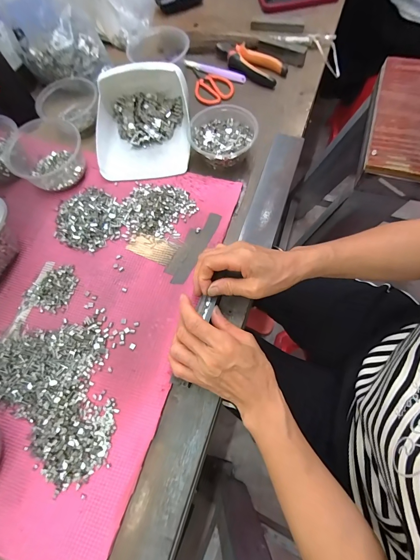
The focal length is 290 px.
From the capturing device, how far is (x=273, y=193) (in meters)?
0.445

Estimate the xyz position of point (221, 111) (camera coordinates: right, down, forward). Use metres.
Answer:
(0.019, -0.271, 0.460)

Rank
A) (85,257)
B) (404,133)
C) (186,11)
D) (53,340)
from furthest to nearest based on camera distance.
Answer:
(186,11), (404,133), (85,257), (53,340)

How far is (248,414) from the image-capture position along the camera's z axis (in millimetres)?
311

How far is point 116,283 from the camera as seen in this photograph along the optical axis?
0.402m

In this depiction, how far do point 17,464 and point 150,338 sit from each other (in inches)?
7.93

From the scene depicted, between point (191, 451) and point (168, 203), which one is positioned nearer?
point (191, 451)

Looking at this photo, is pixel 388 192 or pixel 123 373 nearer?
pixel 123 373

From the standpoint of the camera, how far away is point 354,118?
0.709 meters

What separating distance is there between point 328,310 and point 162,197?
0.364 meters

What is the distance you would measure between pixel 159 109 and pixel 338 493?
59.0 cm

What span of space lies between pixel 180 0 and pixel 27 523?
977mm

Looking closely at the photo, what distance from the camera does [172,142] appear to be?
0.493 meters

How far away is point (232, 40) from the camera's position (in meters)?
0.565

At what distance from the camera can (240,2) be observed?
65.6 cm

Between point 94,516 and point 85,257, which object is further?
point 85,257

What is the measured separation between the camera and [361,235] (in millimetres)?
364

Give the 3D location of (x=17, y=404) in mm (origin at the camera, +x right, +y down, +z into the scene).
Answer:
(-235, 152, 348)

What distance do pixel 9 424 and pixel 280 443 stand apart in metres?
0.318

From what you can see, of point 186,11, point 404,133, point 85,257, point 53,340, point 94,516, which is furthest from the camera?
point 186,11

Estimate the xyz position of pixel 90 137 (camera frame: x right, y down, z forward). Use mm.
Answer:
(-216, -258, 515)

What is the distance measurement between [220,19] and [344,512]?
0.883 m

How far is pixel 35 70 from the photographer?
20.46 inches
